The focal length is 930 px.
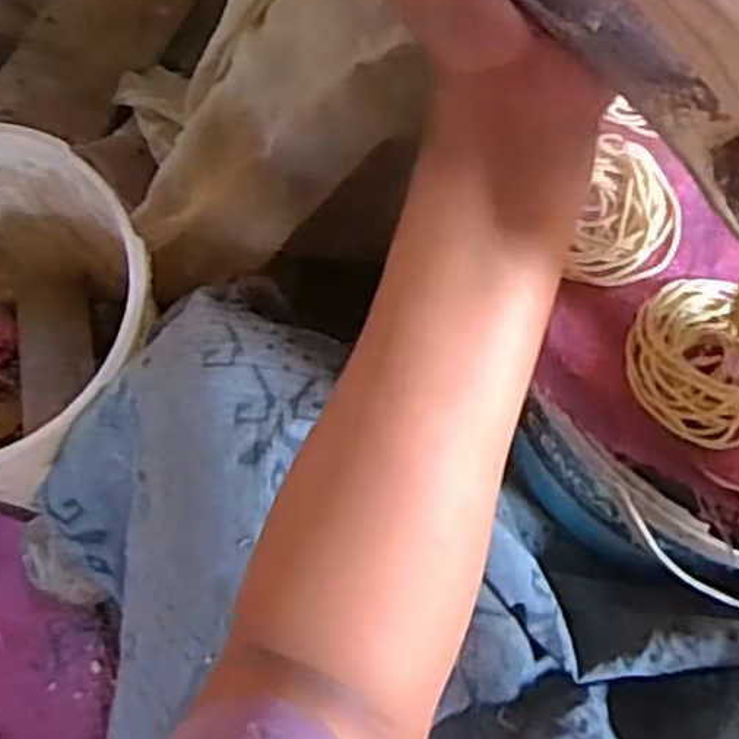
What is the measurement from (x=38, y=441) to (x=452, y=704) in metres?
0.280

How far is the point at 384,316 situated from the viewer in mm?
326

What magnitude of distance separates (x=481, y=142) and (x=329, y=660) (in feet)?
0.601

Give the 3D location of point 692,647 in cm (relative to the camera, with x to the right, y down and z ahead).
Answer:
(18.3, 15.7, 52.5)

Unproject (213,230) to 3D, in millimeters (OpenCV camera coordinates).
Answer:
(-118, -106, 700)

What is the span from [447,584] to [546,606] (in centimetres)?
22.3

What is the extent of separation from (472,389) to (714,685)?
326 millimetres

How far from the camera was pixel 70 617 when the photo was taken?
2.508 feet

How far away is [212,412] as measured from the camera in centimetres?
48.2

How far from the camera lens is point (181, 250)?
71.5 centimetres

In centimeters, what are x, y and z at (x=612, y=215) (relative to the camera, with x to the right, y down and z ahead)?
(10.6, -6.7, 40.3)

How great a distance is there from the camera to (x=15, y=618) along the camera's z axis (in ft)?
2.481

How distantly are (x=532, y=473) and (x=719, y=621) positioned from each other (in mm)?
149

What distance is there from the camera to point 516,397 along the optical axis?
1.097 ft

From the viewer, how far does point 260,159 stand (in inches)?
25.97

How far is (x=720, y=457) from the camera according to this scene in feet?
1.211

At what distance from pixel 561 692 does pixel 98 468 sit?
0.305 meters

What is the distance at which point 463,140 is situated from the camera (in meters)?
0.308
